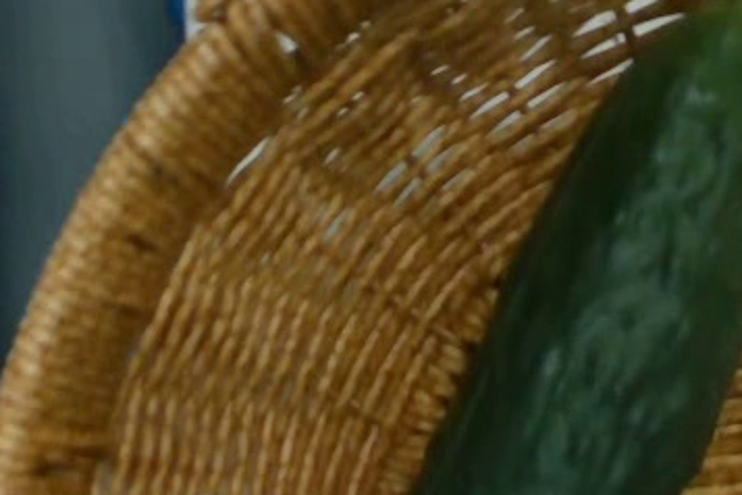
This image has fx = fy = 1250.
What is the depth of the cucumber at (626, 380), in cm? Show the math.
Actual span ≈ 3.8 cm
Opposite edges: (493, 318), (717, 423)
Apparent span = √((717 − 493)² + (423 − 318)²) = 247 px
Depth = focal length × actual span ÷ apparent span = 1250 × 3.8 ÷ 247 = 19.2 cm
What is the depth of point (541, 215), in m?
0.210
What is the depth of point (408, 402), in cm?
23.9
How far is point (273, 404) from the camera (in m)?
0.237
